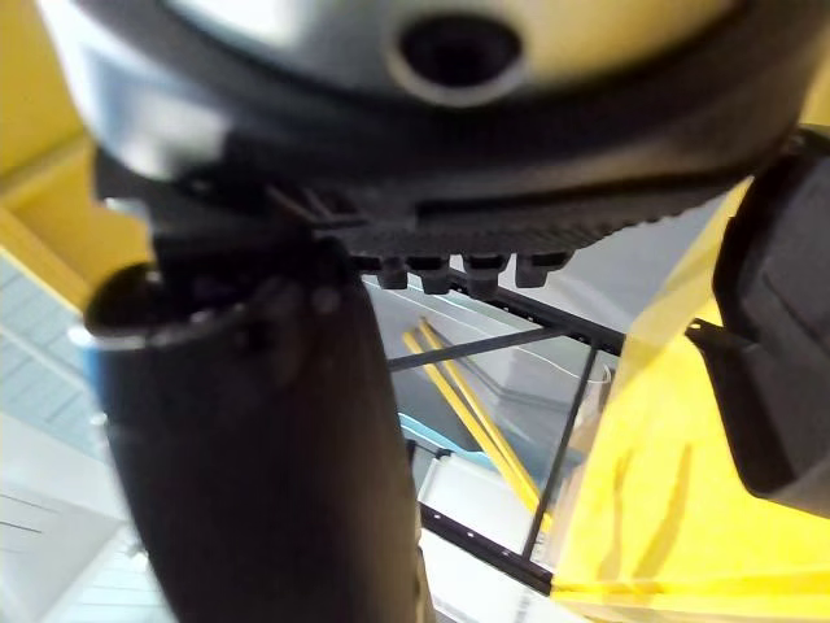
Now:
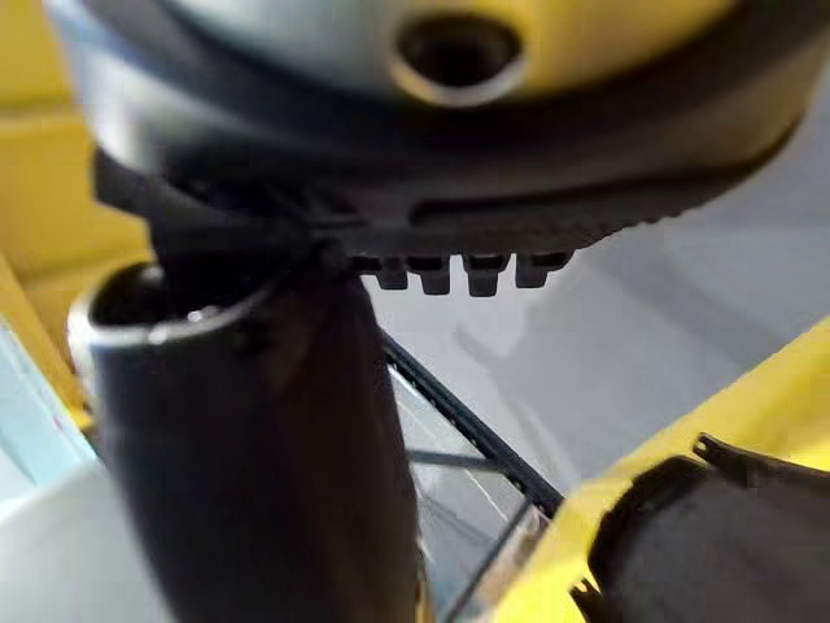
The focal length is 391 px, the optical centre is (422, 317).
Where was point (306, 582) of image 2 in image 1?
on the gripper
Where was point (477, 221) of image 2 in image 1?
on the gripper
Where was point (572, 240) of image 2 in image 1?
on the gripper
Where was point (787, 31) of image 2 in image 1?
on the gripper
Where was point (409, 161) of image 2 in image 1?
on the gripper
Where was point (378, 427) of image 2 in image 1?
on the gripper
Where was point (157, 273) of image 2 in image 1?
on the gripper
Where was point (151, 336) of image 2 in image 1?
on the gripper
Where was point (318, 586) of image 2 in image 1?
on the gripper
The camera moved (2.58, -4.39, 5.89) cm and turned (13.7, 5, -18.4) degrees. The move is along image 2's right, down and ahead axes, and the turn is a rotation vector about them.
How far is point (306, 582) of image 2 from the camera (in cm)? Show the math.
In image 1: it moves with the camera, so can't triangulate
Depth ≈ 5.9 cm
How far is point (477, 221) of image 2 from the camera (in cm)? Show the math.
In image 1: it moves with the camera, so can't triangulate
Depth ≈ 6.5 cm
